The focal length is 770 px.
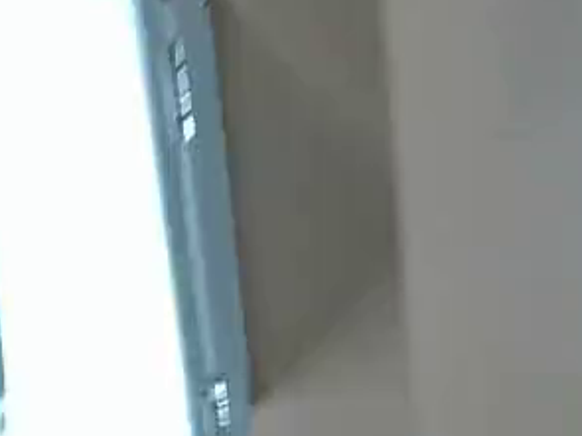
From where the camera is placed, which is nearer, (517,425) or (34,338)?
(34,338)

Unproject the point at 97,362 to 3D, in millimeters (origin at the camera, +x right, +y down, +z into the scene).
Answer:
(-67, 50, 265)

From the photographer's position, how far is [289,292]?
423 millimetres

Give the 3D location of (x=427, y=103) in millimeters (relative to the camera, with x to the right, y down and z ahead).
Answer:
(70, -60, 398)

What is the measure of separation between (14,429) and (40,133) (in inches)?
4.26

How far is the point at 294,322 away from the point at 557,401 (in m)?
0.150

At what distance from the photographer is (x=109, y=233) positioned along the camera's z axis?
9.99 inches

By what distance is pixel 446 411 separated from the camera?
0.435m

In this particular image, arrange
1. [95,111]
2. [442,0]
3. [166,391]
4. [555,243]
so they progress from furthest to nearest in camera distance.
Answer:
[555,243]
[442,0]
[166,391]
[95,111]

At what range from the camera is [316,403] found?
0.437 metres

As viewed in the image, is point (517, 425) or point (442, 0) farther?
point (517, 425)

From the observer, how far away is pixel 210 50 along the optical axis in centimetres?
37.8

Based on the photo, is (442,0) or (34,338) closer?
(34,338)

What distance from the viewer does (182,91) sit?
0.293 m

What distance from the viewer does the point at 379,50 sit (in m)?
0.393

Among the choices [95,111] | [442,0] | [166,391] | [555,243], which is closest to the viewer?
[95,111]

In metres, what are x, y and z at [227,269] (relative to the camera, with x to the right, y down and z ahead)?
(-0.032, 0.025, 0.379)

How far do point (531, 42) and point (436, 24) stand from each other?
4.8 centimetres

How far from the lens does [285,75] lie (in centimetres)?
39.8

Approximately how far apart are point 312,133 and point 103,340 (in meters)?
0.182

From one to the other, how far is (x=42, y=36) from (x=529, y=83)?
25.5 centimetres

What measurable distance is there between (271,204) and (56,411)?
0.583 feet

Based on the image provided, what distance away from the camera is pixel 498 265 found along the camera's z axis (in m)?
0.416
